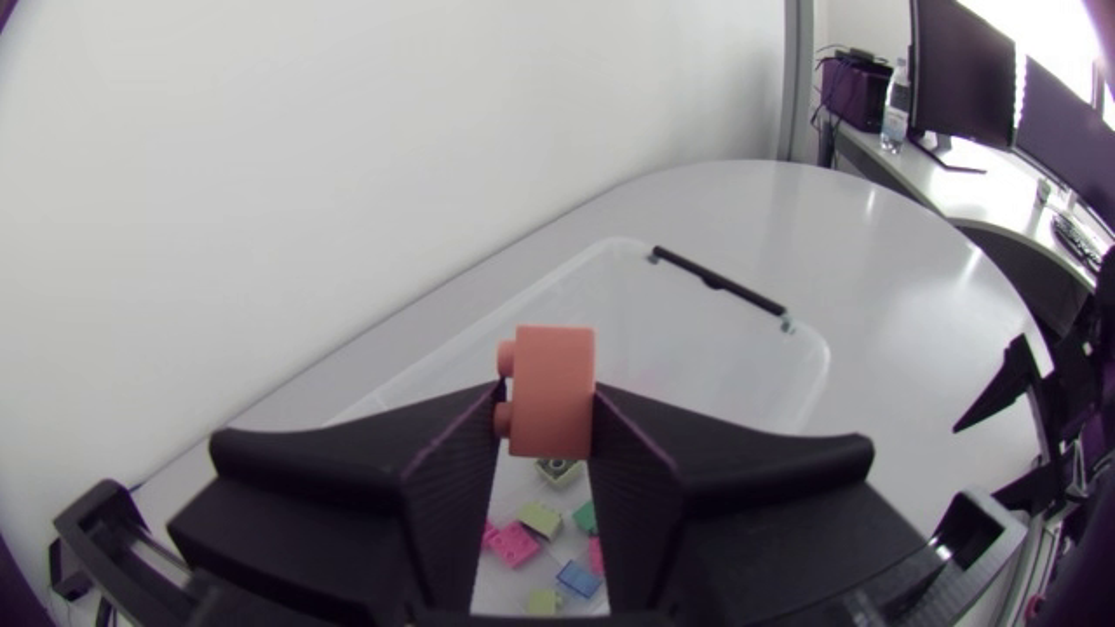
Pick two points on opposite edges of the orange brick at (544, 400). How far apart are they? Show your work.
True size ≈ 3.4 cm
Endpoints: (541, 459), (549, 327)
Apparent size = √((549 - 541)² + (459 - 327)²) = 132 px
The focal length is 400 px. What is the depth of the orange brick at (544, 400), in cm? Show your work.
Depth = focal length · true size / apparent size = 400 · 3.4 / 132 = 10.3 cm
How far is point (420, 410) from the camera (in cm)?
7.2
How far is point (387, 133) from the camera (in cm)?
44.4
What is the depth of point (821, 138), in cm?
107.7
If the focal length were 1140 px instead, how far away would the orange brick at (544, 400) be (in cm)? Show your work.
Depth = focal length · true size / apparent size = 1140 · 3.4 / 132 = 29.4 cm
